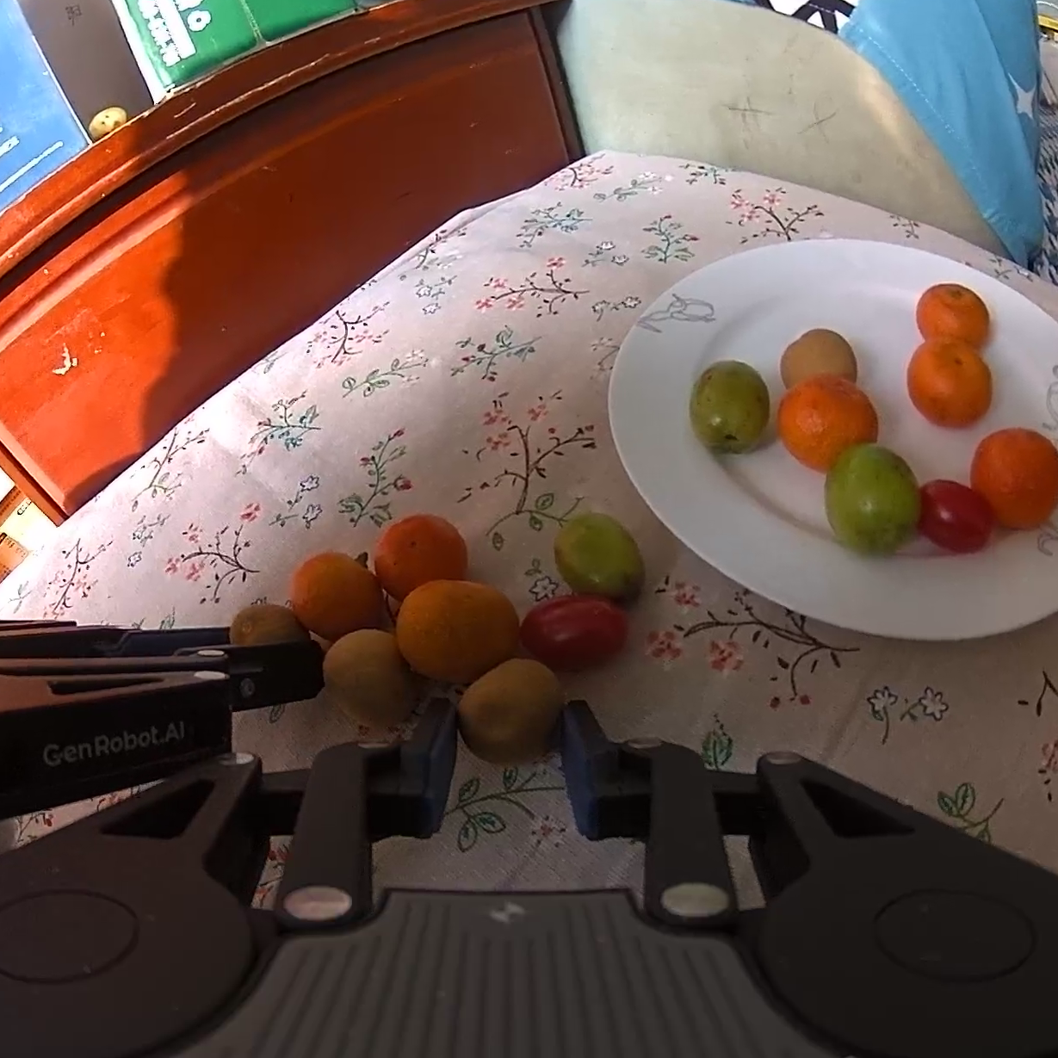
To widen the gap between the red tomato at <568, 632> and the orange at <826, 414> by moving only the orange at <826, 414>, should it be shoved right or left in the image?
right
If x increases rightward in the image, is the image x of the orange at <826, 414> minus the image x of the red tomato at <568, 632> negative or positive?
positive
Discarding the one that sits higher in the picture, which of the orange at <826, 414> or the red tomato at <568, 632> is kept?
the red tomato
